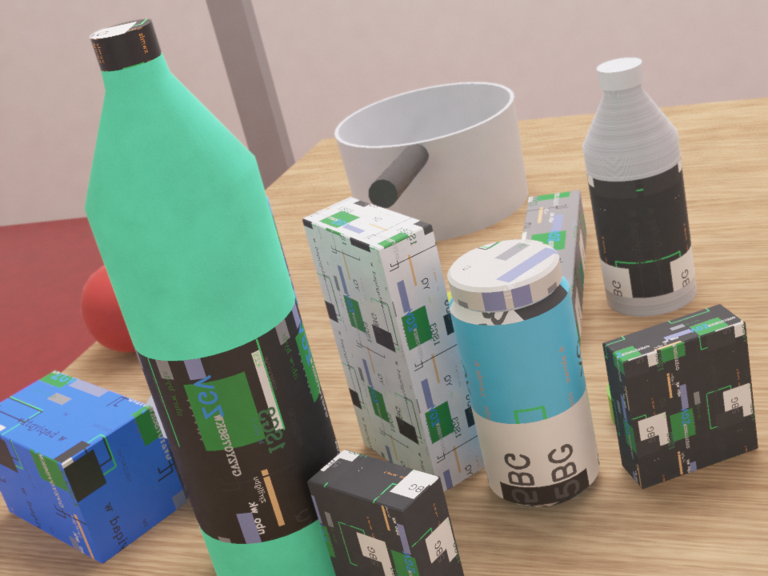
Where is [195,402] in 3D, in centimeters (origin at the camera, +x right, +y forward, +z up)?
(-9.5, 57.2, -5.7)

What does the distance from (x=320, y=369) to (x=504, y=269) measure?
0.935ft

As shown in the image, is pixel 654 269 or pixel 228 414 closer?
pixel 228 414

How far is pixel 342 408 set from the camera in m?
0.80

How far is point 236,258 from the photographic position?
548 mm

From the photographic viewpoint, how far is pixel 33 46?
3990 millimetres

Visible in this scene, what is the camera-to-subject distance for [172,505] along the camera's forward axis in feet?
2.37

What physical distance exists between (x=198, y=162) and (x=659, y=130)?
36.2 centimetres

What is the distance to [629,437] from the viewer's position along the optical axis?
2.076 feet

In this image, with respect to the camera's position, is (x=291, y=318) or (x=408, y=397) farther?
(x=408, y=397)

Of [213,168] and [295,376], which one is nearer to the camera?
[213,168]

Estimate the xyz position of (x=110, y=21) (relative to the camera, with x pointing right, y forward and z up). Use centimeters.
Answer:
(-93.1, 385.5, 90.6)

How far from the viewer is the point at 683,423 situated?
629mm

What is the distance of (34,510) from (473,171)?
0.47 meters

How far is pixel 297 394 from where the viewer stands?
59.0 centimetres

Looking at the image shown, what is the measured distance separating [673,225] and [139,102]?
0.41 meters

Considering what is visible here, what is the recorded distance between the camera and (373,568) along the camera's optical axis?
59.4 centimetres
